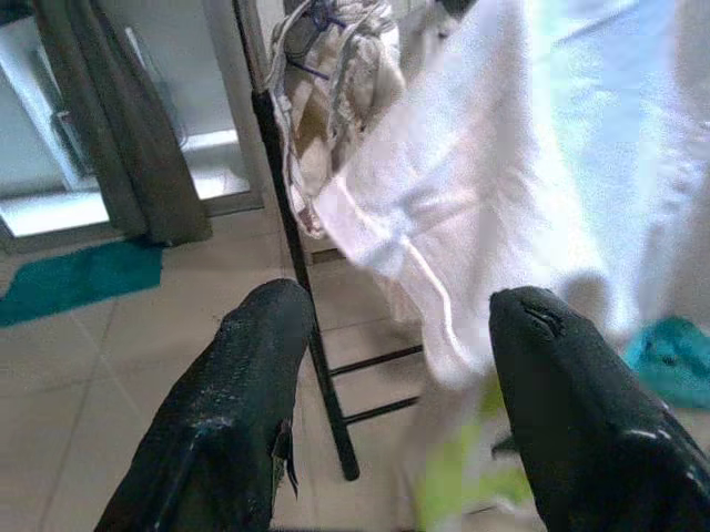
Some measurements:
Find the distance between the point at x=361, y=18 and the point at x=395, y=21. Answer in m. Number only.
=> 0.052
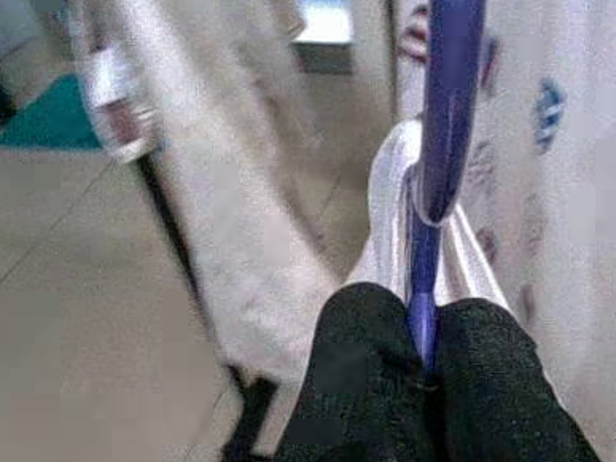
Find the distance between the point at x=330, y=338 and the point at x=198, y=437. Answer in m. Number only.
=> 0.869
